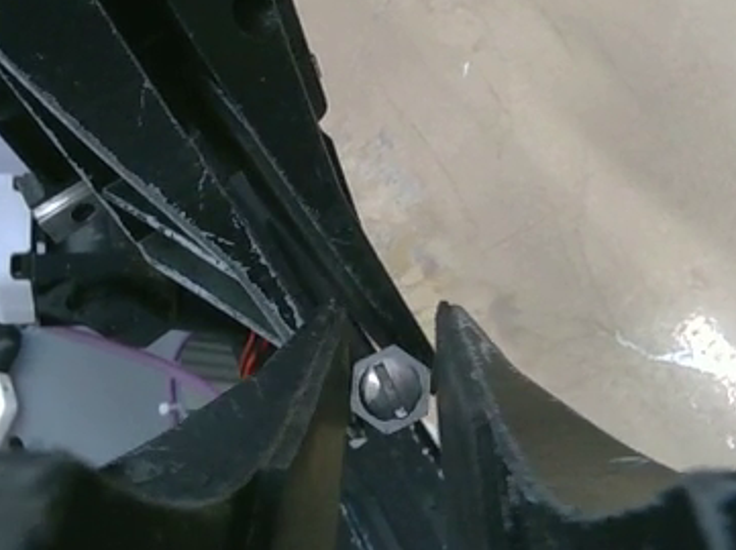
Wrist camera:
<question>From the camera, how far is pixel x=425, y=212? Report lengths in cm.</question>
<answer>42 centimetres</answer>
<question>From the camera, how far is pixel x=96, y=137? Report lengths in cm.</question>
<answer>14 centimetres</answer>
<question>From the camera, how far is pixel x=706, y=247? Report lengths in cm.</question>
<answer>30 centimetres</answer>
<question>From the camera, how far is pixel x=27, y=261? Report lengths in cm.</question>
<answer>38 centimetres</answer>
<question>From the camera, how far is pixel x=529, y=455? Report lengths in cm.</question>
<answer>8 centimetres</answer>
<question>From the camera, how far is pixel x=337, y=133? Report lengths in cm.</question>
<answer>49 centimetres</answer>
